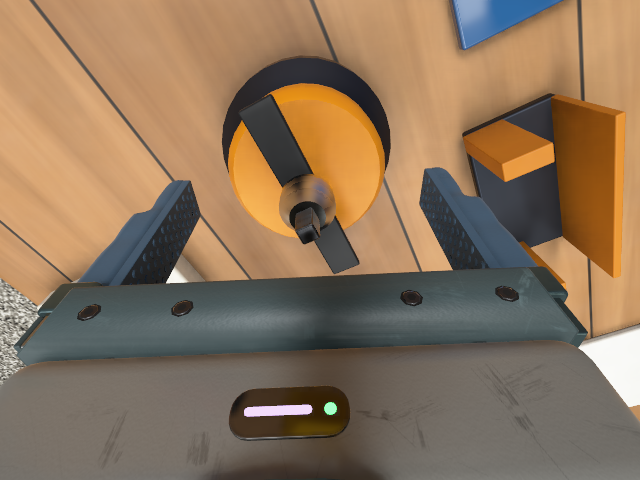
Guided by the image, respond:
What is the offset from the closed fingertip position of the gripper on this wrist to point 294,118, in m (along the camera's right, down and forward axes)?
(-0.007, -0.037, 0.002)

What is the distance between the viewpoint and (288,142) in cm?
14.2

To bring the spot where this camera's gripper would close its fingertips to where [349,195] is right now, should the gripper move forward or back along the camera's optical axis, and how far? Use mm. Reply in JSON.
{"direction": "forward", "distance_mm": 26}

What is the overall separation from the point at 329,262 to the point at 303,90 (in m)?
0.09

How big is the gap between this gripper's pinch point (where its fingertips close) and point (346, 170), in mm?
30

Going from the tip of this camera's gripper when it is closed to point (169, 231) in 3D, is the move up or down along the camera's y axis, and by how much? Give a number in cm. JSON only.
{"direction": "down", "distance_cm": 2.0}

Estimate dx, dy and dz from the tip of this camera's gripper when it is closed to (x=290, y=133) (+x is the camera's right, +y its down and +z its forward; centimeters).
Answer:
(-0.7, -2.2, -2.2)

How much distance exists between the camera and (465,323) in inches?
2.59

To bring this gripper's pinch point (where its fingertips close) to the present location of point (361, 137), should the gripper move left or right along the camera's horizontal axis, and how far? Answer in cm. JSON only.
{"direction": "right", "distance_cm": 2.7}

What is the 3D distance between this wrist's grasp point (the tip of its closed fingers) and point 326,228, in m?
0.02

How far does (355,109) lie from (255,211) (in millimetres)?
78

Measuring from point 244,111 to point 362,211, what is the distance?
89 millimetres

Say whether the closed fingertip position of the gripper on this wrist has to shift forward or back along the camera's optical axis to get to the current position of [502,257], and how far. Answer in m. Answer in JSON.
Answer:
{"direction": "back", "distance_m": 0.062}

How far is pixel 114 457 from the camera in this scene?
48 mm

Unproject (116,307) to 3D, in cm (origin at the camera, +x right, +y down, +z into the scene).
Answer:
(-4.6, 1.5, 7.4)

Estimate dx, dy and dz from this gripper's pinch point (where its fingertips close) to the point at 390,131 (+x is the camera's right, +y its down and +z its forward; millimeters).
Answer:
(55, -52, 66)

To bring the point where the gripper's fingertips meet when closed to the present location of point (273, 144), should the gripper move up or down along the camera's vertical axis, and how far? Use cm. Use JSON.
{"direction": "up", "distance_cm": 1.8}

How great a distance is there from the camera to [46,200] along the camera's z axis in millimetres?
247

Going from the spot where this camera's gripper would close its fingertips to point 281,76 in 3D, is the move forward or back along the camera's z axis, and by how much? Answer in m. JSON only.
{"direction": "forward", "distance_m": 0.023}

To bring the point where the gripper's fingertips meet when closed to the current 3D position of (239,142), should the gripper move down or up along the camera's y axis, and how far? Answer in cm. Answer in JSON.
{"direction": "up", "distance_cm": 2.7}
